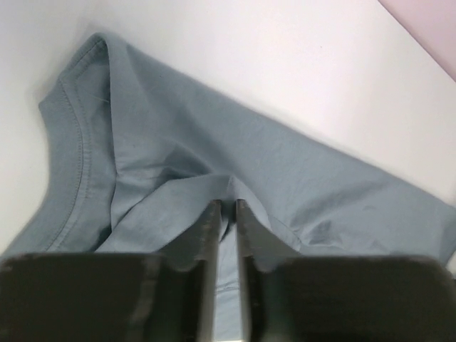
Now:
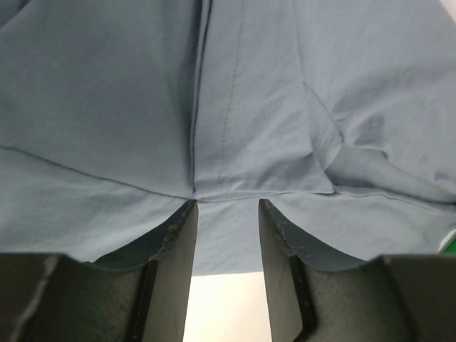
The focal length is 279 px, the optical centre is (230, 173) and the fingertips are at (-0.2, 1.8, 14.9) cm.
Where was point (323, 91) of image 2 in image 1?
[281, 216]
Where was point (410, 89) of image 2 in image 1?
[342, 205]
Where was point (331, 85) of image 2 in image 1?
[286, 211]
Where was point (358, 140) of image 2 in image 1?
[311, 240]
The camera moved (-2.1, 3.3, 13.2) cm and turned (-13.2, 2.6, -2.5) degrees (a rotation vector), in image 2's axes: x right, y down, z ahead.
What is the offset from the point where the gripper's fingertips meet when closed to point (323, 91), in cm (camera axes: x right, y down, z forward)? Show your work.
Same point in image 1: (281, 216)
Lens distortion: small
With the camera's turn undone = (281, 216) rotated by (13.2, -2.6, 2.5) degrees = (267, 153)
Disparity in y = 153 − 91 = 62 px
Pixels from centre = 153 − 173 = -20 px
Depth = (focal length × move down − pixels from centre × move ahead) ÷ disparity = (279 × 3.3 − (-20) × 13.2) ÷ 62 = (920.7 − (-264)) ÷ 62 = 1184.7 ÷ 62 = 19.1 cm
Right of the camera = (x − centre x) × depth ÷ focal length = (323 − 230) × 19.1 ÷ 279 = 6.4 cm
Down from the camera = (y − centre y) × depth ÷ focal length = (91 − 173) × 19.1 ÷ 279 = -5.6 cm
From the fingertips = (right, down, depth) − fingertips = (6.4, -5.6, 19.1) − (-0.2, 1.8, 14.9) = (6.6, -7.4, 4.2) cm
Would closing now pinch that exact spot? no
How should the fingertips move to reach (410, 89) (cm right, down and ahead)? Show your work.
Same point in image 1: (342, 205)
Lens distortion: small
With the camera's turn undone = (342, 205) rotated by (13.2, -2.6, 2.5) degrees = (327, 145)
Disparity in x = 327 − 410 = -83 px
Pixels from centre = 327 − 230 = 97 px
Depth = (focal length × move right − pixels from centre × move ahead) ÷ disparity = (279 × (-2.1) − 97 × 13.2) ÷ (-83) = (-585.9 − 1280.4) ÷ (-83) = -1866.3 ÷ (-83) = 22.5 cm
Right of the camera ≈ 14.7 cm
Down from the camera ≈ -6.8 cm
From the fingertips = (right, down, depth) − fingertips = (14.7, -6.8, 22.5) − (-0.2, 1.8, 14.9) = (14.9, -8.6, 7.6) cm
Would closing now pinch that exact spot? no
